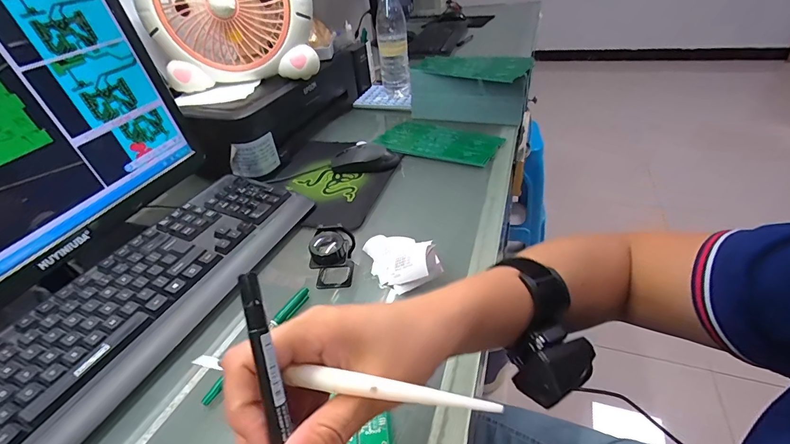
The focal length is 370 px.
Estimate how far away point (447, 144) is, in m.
0.673
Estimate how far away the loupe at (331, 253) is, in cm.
43.0
